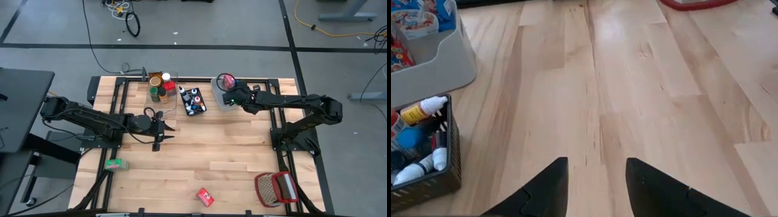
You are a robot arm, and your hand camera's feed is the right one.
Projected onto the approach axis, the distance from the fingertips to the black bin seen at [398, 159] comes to 12cm.
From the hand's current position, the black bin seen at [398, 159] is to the left.
